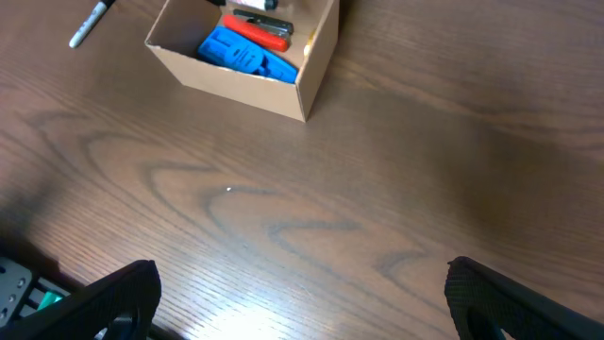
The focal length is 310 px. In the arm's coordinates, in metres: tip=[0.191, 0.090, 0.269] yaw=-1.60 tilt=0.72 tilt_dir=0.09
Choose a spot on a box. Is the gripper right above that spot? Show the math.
Box: at (190, 18)
Where the gripper would land: (324, 263)
Gap right in the picture: about -0.172 m
Gap up in the picture: about 0.311 m
Picture right, in the arm's axes = (cos(yaw), sin(yaw)) = (cos(-1.60), sin(-1.60)) = (-0.029, -1.000)
Picture up, in the arm's axes = (-sin(yaw), cos(yaw)) = (1.000, -0.029)
Move = gap right * picture right + gap up * picture up = -0.172 * (-0.029, -1.000) + 0.311 * (1.000, -0.029) = (0.316, 0.163) m
Target = tip + move = (0.191, 0.090) + (0.316, 0.163) = (0.507, 0.253) m
Length of the move = sqrt(0.316^2 + 0.163^2) = 0.356 m
Lined up (within 0.02 m)? 0.356 >= 0.02, so no
